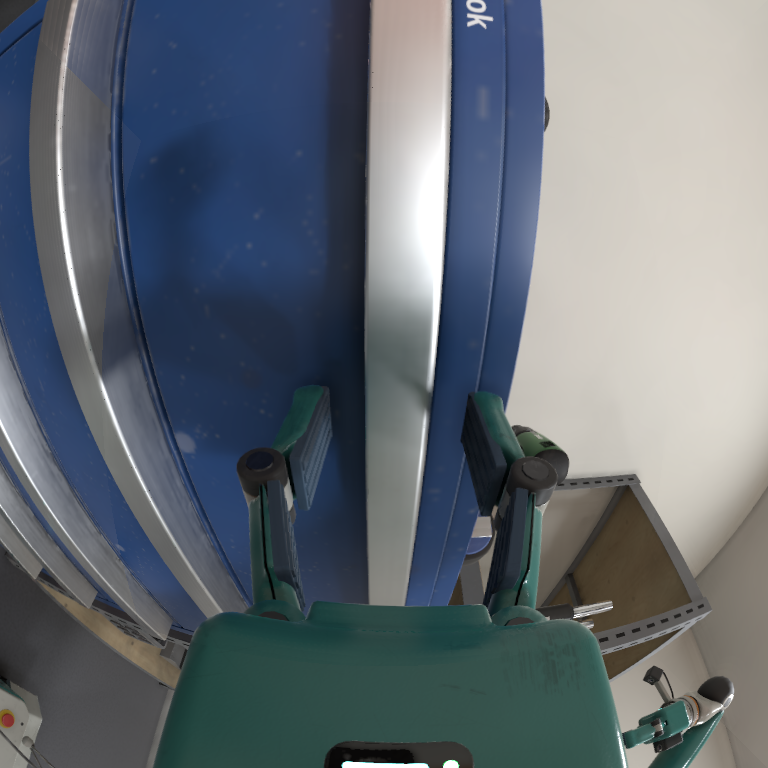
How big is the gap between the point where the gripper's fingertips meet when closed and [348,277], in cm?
6.4

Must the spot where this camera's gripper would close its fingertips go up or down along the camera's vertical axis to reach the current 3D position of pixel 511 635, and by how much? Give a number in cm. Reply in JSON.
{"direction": "down", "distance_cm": 2.2}

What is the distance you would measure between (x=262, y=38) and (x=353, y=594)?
13.92 inches

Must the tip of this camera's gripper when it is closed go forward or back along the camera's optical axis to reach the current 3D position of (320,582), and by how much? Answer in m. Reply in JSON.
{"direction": "forward", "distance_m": 0.117}

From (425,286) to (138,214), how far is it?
134mm

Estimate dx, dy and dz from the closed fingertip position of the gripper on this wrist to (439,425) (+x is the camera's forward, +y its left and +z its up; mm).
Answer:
(37, -22, -2)

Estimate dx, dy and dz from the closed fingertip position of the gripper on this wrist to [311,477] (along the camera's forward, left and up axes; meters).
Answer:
(-0.021, 0.029, -0.012)

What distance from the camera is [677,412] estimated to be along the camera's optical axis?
0.704 metres

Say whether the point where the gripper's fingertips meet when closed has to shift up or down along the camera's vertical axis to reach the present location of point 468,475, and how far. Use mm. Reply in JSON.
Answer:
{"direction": "down", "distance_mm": 32}

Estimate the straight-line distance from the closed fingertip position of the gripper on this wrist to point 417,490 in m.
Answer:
0.032

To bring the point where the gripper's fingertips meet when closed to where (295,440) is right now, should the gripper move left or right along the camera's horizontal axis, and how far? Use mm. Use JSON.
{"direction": "left", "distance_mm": 33}

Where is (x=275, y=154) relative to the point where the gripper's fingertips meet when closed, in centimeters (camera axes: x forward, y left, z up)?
(-2.1, 4.7, 10.7)

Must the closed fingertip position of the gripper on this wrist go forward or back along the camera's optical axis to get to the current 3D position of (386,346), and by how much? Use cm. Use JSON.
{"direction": "back", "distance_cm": 1.9}

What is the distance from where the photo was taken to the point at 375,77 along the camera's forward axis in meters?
0.075

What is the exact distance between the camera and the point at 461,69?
0.096 metres

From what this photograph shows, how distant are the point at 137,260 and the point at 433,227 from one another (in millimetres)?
136

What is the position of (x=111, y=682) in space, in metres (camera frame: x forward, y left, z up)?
(0.664, 0.936, -1.025)

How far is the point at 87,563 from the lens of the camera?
0.230m

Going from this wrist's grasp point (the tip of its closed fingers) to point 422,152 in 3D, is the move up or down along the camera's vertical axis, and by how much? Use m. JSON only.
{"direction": "up", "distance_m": 0.083}

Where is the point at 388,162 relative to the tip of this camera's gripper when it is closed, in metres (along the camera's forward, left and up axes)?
(-0.047, 0.004, 0.081)
